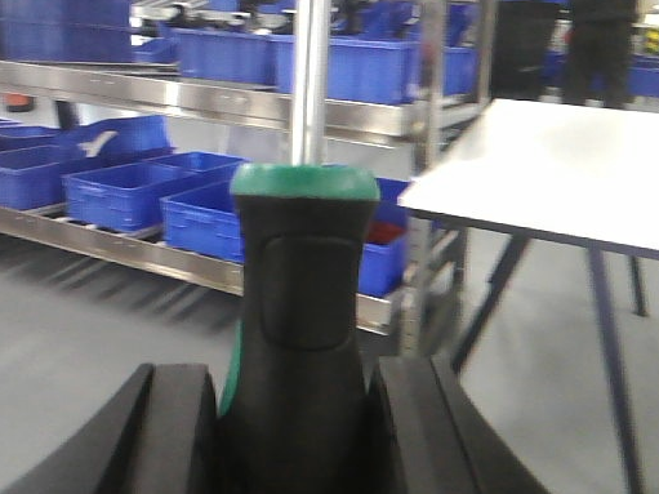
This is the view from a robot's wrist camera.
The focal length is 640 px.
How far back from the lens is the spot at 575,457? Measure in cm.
~173cm
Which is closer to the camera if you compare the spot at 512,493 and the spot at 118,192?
The spot at 512,493
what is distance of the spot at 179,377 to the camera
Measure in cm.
~11cm
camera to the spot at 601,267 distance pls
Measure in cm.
~138cm
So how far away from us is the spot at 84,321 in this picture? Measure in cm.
~225cm
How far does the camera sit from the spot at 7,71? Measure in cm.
~199cm
